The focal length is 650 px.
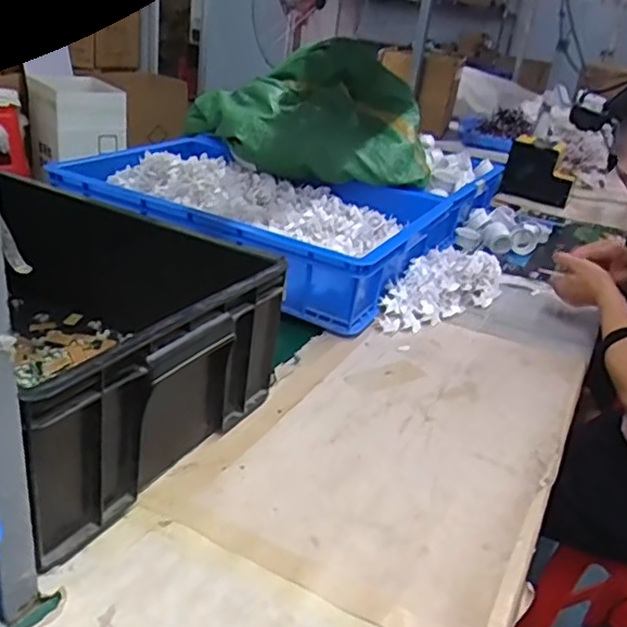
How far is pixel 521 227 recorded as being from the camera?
1464 mm

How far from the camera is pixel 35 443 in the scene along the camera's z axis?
0.446 metres

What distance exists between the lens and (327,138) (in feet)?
4.311

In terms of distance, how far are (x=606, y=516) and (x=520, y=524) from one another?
0.490 meters

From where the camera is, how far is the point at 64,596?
489mm

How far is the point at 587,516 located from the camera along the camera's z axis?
41.03 inches

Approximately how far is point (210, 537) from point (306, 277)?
45.5 cm

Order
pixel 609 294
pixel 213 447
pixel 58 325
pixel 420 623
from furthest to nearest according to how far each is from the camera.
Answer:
pixel 609 294, pixel 58 325, pixel 213 447, pixel 420 623

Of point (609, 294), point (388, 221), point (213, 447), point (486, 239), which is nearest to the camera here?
point (213, 447)

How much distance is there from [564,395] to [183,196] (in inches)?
26.72

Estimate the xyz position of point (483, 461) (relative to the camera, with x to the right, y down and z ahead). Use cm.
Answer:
(18.6, 16.2, 71.6)

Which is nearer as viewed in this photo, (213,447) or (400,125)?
(213,447)

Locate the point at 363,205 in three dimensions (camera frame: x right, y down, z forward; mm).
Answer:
(98, -209, 1267)

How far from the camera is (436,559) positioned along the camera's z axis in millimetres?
571

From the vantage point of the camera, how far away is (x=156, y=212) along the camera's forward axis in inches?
40.01

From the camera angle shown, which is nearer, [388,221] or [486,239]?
[388,221]

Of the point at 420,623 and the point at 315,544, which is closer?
the point at 420,623

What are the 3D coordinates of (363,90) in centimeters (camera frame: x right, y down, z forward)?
(10.1, -44.7, 131.1)

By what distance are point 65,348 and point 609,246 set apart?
83.6cm

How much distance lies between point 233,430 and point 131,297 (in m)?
0.248

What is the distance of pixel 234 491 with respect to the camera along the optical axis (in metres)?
0.614

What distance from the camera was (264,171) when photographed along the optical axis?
1.274 m

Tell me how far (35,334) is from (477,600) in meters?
0.594
